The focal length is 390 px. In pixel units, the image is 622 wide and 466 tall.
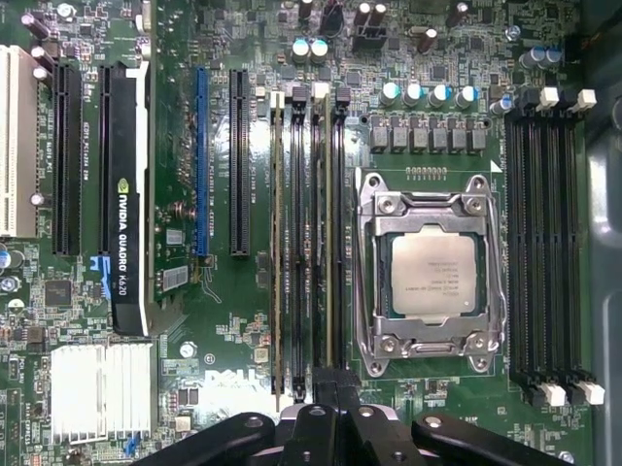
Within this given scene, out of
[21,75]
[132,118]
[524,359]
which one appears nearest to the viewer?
[132,118]

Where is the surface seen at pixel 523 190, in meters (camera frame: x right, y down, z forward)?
(0.114, -0.026, 0.204)

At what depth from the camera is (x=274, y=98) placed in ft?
0.576

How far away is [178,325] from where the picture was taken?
7.39 inches

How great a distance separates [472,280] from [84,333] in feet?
0.633

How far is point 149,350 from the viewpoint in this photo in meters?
0.180

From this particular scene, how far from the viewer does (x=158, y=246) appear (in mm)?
124

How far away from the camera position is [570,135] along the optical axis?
203 mm

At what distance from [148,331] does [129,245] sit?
2.9 centimetres

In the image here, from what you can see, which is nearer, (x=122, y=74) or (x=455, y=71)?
(x=122, y=74)

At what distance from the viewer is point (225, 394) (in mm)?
189

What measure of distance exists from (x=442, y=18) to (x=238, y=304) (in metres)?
0.184

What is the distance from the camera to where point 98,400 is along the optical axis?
17.5cm

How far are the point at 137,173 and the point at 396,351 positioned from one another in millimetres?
143

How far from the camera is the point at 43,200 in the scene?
173 millimetres

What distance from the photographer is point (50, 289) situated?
0.598 ft

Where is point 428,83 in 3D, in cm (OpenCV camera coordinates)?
(6.3, -8.2, 20.2)

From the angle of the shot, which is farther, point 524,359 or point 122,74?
point 524,359

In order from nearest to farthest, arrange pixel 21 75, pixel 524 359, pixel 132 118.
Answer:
1. pixel 132 118
2. pixel 21 75
3. pixel 524 359

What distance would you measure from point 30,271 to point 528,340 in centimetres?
25.2

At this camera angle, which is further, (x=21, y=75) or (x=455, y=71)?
(x=455, y=71)

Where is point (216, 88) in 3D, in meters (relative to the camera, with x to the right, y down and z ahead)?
(-0.047, -0.075, 0.193)

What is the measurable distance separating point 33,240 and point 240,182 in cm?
10.3
